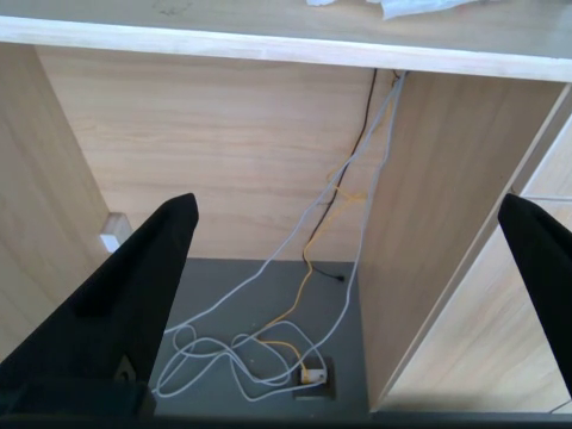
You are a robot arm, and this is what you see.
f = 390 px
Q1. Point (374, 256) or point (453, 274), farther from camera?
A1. Point (374, 256)

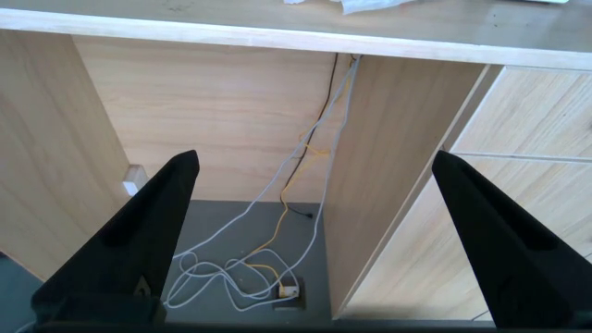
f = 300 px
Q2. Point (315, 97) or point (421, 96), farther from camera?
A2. Point (315, 97)

